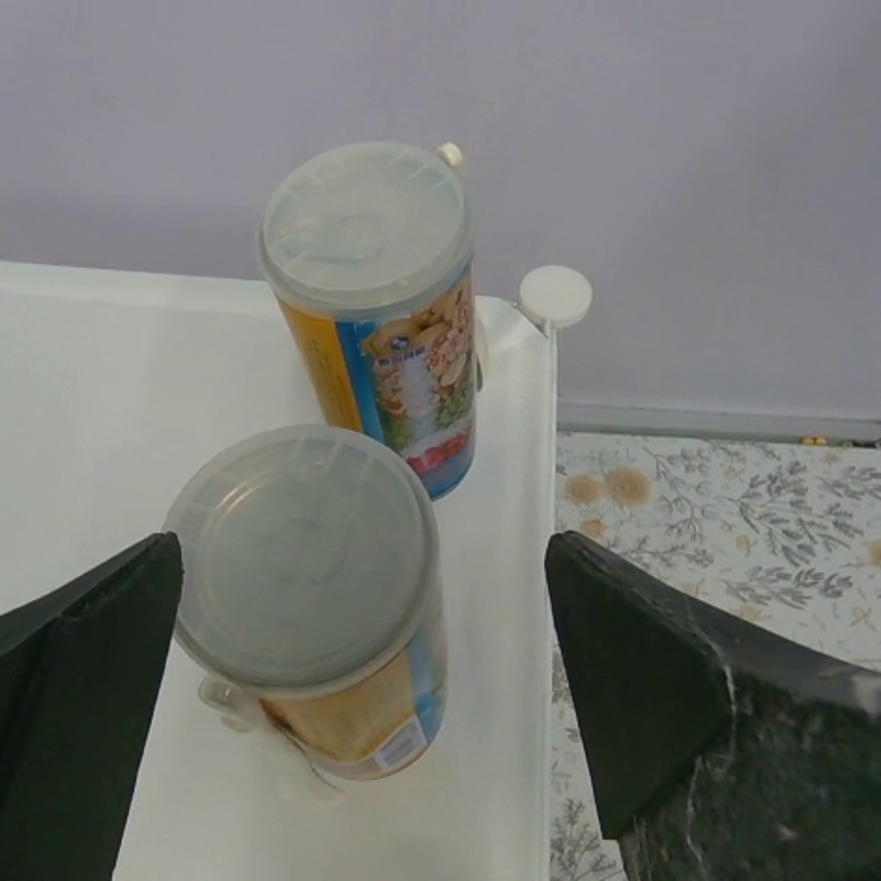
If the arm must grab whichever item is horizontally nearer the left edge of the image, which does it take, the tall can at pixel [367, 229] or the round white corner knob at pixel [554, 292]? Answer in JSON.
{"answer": "the tall can"}

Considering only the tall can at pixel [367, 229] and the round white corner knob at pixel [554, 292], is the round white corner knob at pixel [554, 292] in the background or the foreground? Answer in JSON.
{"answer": "the background"}

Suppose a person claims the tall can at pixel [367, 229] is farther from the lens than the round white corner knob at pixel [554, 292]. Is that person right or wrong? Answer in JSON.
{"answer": "wrong"}

